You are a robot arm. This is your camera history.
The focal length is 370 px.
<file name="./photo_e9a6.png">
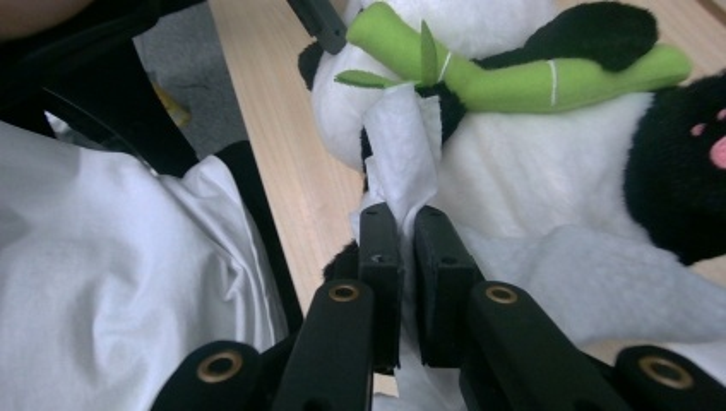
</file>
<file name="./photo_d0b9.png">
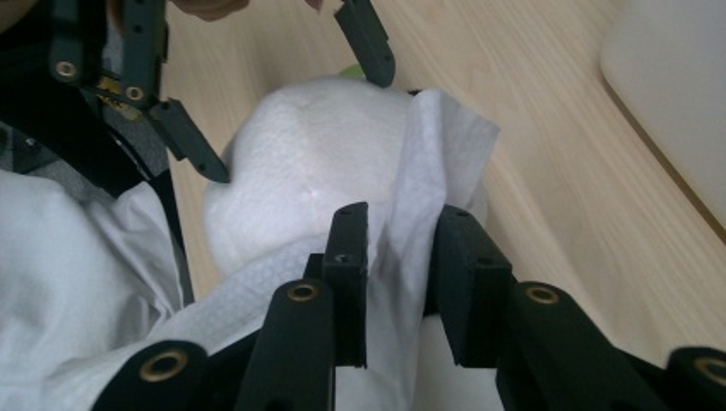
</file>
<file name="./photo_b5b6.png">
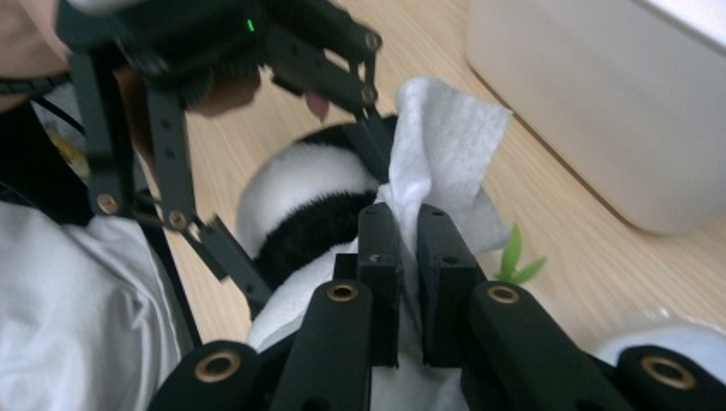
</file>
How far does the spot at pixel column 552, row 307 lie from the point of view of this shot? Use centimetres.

26.2 cm.

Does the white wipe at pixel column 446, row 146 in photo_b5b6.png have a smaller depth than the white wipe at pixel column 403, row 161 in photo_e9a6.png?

No.

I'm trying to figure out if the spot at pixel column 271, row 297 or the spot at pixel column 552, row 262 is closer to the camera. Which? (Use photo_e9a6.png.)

The spot at pixel column 552, row 262.

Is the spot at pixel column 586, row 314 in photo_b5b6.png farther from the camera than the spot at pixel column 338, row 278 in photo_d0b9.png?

Yes.

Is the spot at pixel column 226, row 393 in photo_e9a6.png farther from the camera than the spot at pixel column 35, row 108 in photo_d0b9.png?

No.

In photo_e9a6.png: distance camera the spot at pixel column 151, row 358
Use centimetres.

26.6 cm.

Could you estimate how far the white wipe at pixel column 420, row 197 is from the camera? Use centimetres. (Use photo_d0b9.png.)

9.9 cm.

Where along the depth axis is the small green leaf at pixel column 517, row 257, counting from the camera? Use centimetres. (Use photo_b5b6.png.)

27.9 cm.

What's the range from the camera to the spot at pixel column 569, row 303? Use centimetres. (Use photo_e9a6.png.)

10.2 cm.

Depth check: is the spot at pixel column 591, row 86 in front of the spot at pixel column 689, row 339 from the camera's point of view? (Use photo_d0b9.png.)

No.

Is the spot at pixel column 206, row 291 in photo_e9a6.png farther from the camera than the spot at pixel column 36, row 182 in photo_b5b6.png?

No.

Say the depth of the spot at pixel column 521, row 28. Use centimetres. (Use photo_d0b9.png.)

29.2 cm.

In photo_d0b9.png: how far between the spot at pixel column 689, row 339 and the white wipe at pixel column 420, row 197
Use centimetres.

20.8 cm.

